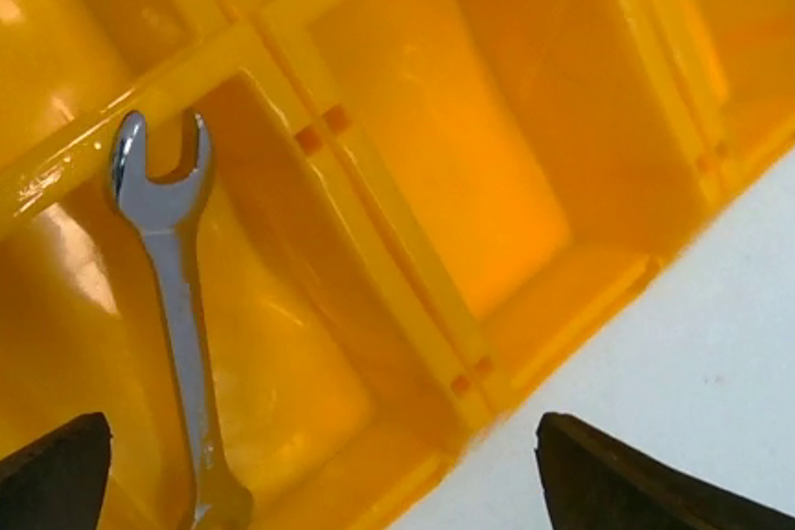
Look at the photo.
the yellow tray seen at (506,92) offset from gripper (L/R): 0.076 metres right
forward gap from the jaw tips along the gripper's axis to the yellow tray seen at (506,92): 0.184 metres
